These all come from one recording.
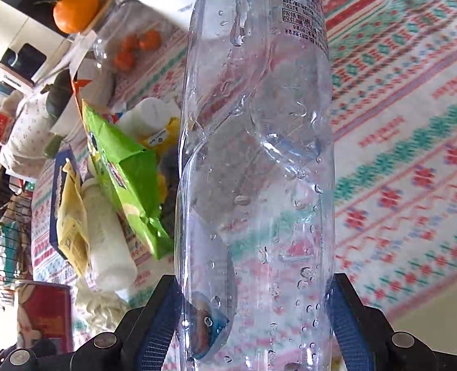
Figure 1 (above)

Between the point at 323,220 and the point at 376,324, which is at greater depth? the point at 323,220
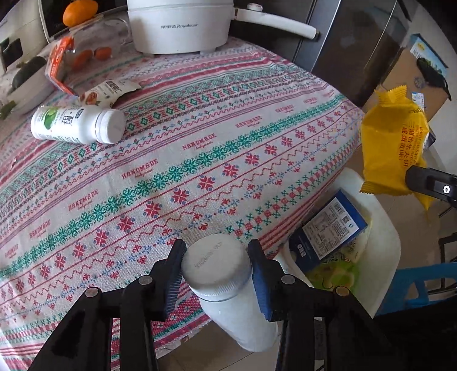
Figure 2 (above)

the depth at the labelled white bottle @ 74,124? 14.9 centimetres
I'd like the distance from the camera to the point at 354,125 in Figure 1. 21.5 centimetres
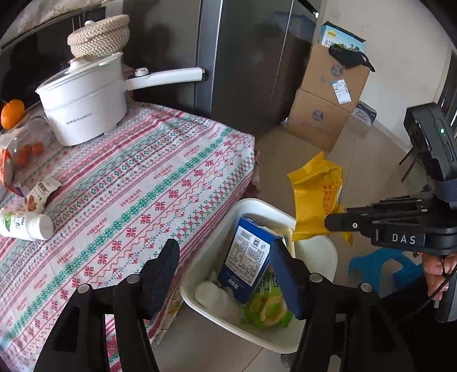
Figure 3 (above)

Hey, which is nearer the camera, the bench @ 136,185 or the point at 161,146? the bench @ 136,185
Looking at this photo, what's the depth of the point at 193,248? 23.1 centimetres
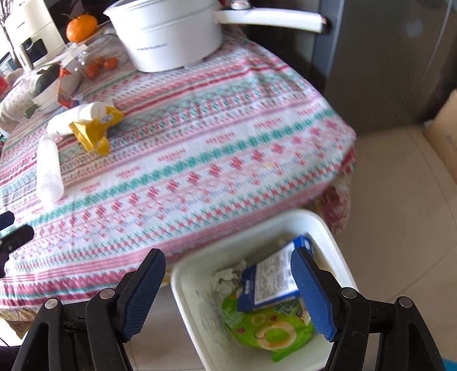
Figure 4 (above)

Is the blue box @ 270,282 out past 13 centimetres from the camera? yes
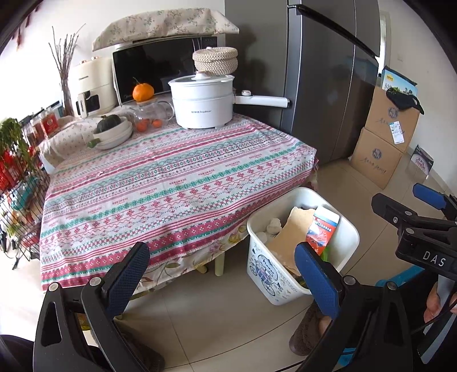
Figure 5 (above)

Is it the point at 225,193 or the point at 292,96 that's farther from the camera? the point at 292,96
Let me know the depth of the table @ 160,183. 39.9 centimetres
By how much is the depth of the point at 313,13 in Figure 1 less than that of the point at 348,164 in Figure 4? 13.2 centimetres
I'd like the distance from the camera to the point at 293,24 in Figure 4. 27.6 centimetres
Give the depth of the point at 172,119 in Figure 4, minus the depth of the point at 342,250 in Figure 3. -30.4 centimetres
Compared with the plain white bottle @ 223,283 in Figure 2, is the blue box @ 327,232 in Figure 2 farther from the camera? yes
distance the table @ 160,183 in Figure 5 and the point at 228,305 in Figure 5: 41.4 centimetres
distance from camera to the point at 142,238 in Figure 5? 28.2 centimetres
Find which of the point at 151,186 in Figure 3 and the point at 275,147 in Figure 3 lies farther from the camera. the point at 275,147 in Figure 3
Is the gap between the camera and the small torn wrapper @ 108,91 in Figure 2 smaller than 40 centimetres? yes
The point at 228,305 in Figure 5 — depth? 46.4 centimetres
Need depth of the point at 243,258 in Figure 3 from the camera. 31.5 centimetres
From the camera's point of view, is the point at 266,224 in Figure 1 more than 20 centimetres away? no
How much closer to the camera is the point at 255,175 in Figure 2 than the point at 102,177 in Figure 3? 8.6 centimetres
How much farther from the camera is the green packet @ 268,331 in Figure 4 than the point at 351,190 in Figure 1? 6.6 centimetres
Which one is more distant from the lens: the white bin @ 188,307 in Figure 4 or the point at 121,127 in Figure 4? the point at 121,127 in Figure 4
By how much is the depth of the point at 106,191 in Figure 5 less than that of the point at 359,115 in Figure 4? 9.9 centimetres
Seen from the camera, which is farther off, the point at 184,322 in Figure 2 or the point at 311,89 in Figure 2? the point at 311,89 in Figure 2
